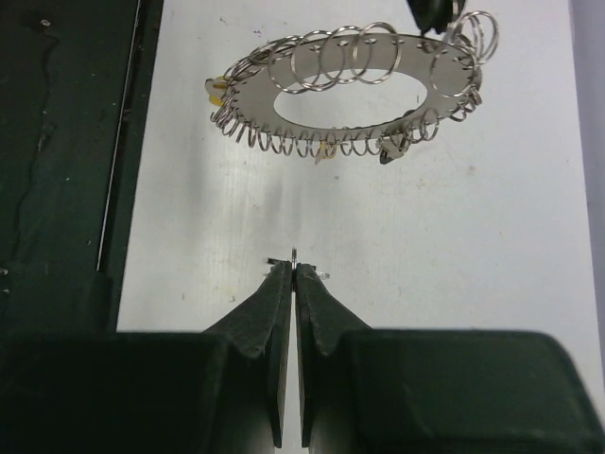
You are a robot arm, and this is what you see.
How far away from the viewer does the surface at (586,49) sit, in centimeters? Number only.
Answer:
67.3
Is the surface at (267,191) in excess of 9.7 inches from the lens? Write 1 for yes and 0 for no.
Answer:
1
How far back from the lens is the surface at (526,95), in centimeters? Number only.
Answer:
61.5
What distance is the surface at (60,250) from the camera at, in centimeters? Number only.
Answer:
33.6
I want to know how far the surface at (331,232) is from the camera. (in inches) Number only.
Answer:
17.4
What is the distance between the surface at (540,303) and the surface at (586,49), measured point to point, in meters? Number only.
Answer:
0.482
